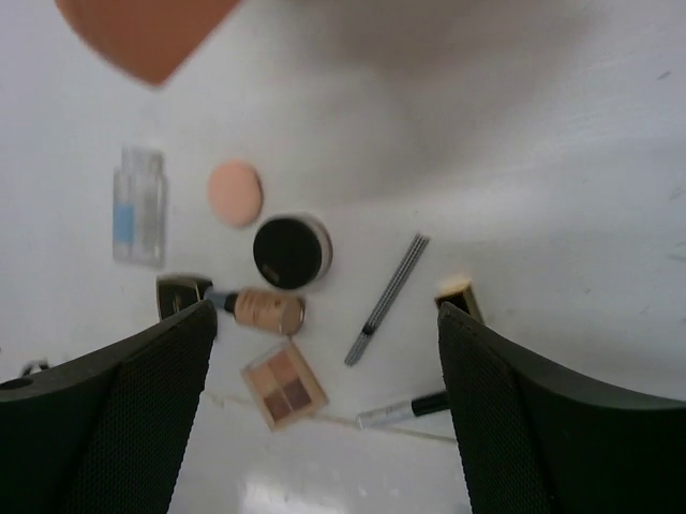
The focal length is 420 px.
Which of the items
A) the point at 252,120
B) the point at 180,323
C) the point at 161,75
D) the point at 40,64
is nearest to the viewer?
the point at 180,323

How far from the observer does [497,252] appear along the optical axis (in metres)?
0.29

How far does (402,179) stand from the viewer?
311 millimetres

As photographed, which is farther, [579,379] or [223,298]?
[223,298]

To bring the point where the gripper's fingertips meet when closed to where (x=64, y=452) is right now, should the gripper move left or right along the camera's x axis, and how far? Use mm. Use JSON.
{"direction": "left", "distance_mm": 41}

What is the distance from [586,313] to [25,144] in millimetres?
650

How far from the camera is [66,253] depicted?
21.03 inches

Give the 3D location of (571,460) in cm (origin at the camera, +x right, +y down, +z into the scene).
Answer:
(3.5, 3.0, 6.3)

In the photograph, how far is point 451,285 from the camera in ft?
1.01

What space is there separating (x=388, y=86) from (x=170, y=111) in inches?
8.88

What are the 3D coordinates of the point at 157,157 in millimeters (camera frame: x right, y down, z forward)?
(-189, -107, 424)

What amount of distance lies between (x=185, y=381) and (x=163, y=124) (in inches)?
14.27

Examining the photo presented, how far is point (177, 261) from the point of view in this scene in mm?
440

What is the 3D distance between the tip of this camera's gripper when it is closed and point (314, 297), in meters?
0.22

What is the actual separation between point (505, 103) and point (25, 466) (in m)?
0.29

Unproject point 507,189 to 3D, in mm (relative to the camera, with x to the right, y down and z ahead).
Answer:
(109, -50, 278)

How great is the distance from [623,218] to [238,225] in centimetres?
29.8

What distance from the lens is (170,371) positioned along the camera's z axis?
0.367 feet

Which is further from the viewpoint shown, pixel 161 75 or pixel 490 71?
pixel 490 71

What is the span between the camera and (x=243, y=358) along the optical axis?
1.381ft

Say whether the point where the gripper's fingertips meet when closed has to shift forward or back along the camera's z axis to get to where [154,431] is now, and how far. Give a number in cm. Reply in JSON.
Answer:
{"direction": "back", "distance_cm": 4.7}

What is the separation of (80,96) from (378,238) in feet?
1.26

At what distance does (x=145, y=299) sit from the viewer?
477 millimetres

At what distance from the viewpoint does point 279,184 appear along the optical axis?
0.36m

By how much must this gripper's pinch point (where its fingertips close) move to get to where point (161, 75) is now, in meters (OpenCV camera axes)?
(-0.070, -0.095, 0.025)

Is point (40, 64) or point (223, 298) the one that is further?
point (40, 64)

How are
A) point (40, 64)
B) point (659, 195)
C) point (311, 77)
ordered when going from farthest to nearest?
point (40, 64) → point (311, 77) → point (659, 195)
